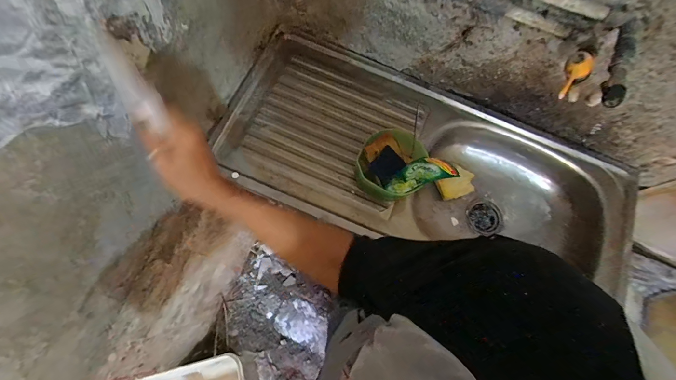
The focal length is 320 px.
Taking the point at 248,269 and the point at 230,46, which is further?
the point at 248,269

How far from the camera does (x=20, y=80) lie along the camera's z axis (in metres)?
0.362

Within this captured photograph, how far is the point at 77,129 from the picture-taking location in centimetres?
45.3

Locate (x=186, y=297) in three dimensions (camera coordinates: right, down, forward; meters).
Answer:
(-0.462, 0.327, 0.975)

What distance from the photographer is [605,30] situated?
559 millimetres

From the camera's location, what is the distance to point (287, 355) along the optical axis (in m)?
1.396

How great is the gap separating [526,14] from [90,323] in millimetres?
1047

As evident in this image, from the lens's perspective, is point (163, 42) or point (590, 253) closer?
point (163, 42)

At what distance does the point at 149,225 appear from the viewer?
74.2cm

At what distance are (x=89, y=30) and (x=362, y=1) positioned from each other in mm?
551

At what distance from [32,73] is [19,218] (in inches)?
7.70

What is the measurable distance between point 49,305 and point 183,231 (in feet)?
0.993

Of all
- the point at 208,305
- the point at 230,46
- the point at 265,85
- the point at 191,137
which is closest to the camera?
the point at 191,137

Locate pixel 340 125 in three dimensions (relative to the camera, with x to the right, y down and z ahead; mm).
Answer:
(5, -161, 800)

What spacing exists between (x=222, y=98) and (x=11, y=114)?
0.450m

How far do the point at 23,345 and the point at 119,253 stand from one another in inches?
7.53

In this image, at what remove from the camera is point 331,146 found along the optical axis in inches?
30.71

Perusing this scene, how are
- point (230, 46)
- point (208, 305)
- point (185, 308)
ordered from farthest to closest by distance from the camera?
point (208, 305) → point (185, 308) → point (230, 46)

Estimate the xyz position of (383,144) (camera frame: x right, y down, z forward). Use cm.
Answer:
(9.9, -9.9, 70.6)

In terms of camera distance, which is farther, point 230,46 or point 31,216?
point 230,46

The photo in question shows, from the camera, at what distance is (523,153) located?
33.89 inches

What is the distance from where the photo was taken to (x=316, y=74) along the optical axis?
83.7 centimetres

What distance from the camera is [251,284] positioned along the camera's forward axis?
144.8 cm
